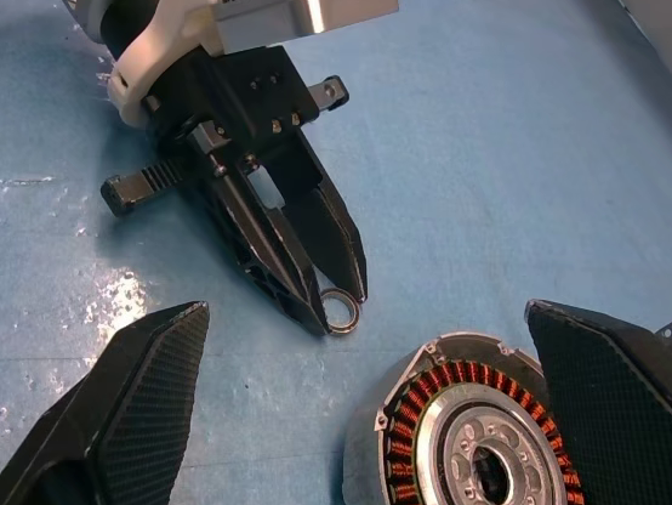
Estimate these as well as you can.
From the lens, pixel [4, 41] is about 0.206 metres away.
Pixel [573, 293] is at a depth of 0.302 metres.
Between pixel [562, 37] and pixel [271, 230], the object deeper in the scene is pixel [562, 37].
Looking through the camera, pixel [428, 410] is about 0.161 metres away.
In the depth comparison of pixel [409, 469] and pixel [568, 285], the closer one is pixel [409, 469].
